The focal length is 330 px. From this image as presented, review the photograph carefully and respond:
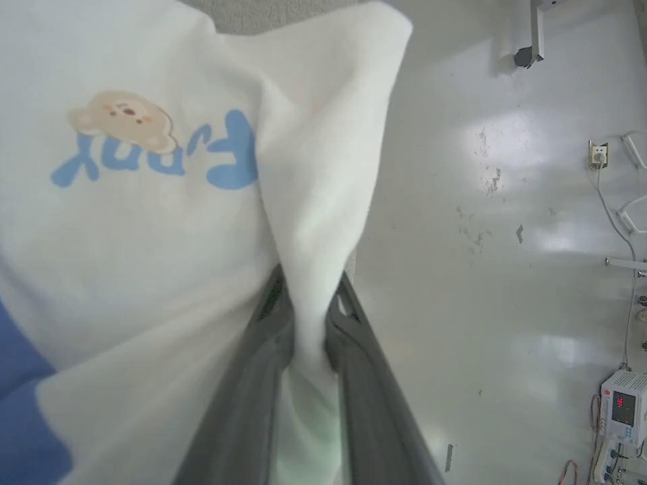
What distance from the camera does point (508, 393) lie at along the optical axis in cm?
104.2

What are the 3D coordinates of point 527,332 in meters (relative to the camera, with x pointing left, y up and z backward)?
(-0.654, -0.290, -1.109)

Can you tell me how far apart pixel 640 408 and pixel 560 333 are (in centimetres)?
72.3

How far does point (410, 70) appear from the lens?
78.3 centimetres

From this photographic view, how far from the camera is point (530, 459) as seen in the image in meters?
1.134

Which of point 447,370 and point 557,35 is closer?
point 447,370

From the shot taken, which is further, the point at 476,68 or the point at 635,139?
the point at 635,139

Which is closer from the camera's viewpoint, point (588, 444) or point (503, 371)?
point (503, 371)

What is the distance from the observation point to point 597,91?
59.91 inches

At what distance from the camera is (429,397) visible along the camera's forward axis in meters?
0.824

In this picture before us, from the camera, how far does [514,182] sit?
1062mm

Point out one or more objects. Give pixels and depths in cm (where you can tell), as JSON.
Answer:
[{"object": "shiny pale floor", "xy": [505, 270], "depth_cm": 103.1}, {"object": "garment", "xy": [88, 223]}]

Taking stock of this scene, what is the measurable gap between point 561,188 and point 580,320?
53.5 centimetres

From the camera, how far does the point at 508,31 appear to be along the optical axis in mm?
1061

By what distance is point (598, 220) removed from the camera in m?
1.493

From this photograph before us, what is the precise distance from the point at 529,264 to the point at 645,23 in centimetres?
207.1

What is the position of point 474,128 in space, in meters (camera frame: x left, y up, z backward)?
(-0.415, 0.312, -0.940)

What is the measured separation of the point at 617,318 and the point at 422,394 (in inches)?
58.34
